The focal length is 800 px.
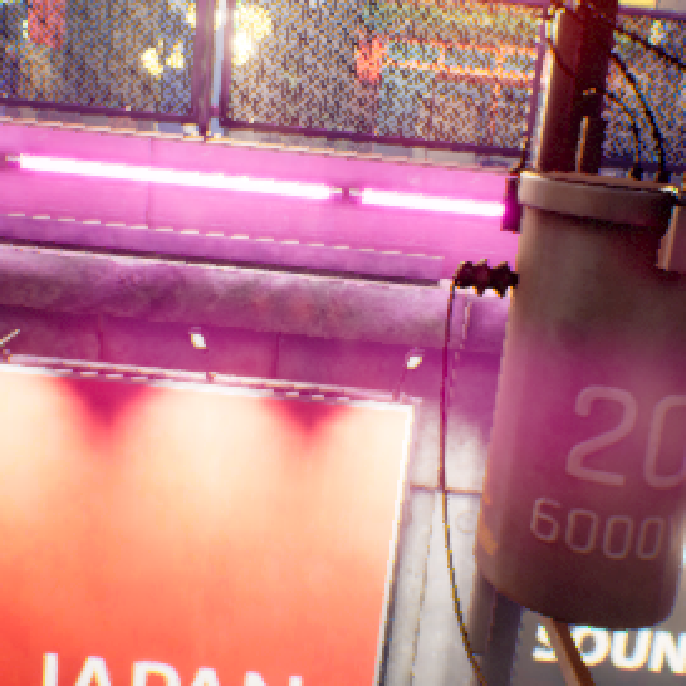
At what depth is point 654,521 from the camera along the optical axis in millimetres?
2982

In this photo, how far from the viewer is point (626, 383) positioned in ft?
9.25

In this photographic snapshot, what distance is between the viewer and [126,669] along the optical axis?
5395 millimetres

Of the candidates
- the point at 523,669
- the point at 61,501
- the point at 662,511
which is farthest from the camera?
the point at 523,669

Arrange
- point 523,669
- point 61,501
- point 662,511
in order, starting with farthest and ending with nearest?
point 523,669 → point 61,501 → point 662,511

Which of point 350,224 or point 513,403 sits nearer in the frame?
point 513,403

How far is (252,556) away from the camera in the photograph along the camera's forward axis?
5.18 m

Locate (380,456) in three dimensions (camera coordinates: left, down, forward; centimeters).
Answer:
(-22, 67, 501)

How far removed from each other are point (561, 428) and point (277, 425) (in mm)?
2337

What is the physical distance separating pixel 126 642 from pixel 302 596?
3.87 feet

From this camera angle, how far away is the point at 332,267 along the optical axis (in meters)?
5.21

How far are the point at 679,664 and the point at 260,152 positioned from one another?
4.34 m

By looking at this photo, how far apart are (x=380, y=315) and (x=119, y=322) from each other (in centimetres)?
177

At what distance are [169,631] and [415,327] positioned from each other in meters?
2.51

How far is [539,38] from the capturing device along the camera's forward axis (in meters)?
5.74

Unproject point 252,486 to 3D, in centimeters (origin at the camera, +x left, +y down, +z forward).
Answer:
(56, 86, 506)

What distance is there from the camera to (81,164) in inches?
208

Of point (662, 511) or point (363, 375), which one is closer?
point (662, 511)

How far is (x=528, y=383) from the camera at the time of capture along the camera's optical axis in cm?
302

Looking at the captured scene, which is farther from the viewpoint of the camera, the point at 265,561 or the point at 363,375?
the point at 363,375

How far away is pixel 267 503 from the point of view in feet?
16.7

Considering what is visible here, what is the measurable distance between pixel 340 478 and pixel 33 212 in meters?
2.83

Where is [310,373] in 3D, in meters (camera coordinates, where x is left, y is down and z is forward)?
(0.23, 0.18, 5.53)
